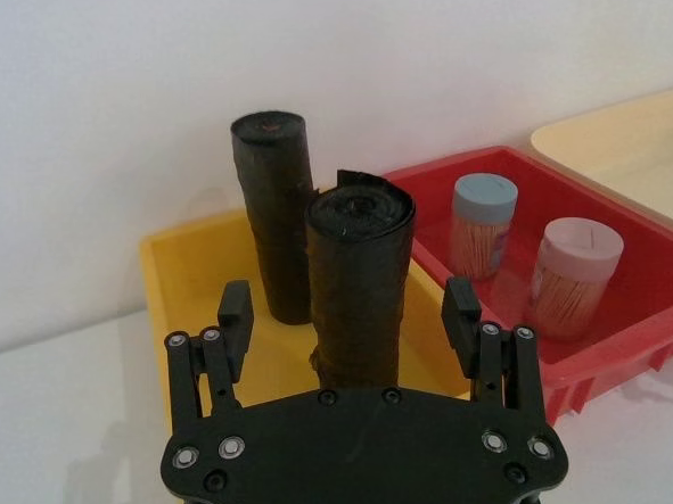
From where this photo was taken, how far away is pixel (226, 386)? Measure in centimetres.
13.2 centimetres.
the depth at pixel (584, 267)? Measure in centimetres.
28.8 centimetres.
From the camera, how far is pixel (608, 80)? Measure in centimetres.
50.7 centimetres.
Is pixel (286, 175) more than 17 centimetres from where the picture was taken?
Yes.
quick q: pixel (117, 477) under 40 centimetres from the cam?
Yes.
